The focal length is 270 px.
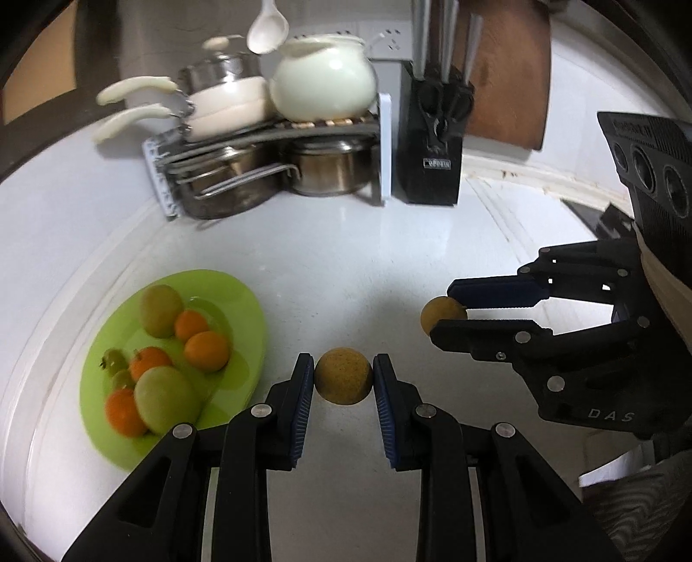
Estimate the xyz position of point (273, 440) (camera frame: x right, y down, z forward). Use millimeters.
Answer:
(-21, 44, 69)

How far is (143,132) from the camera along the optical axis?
30.6 cm

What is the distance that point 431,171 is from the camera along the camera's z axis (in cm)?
34.6

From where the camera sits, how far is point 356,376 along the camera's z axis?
4.31 inches

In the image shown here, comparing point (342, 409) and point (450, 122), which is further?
point (450, 122)

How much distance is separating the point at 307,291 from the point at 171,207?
34.9 centimetres

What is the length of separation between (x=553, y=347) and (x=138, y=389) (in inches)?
8.88

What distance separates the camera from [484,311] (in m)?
0.23

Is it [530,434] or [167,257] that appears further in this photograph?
[167,257]

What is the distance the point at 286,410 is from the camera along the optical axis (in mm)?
81

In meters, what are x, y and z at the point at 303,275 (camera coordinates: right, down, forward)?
(-0.042, -0.019, 0.280)

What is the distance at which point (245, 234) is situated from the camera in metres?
0.35

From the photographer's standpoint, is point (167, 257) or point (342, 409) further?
point (167, 257)

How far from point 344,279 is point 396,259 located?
6.5cm

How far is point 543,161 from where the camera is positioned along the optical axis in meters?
0.43

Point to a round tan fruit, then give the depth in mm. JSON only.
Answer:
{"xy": [343, 377], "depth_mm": 108}

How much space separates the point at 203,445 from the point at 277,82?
38.8cm

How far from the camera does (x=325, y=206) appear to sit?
391mm
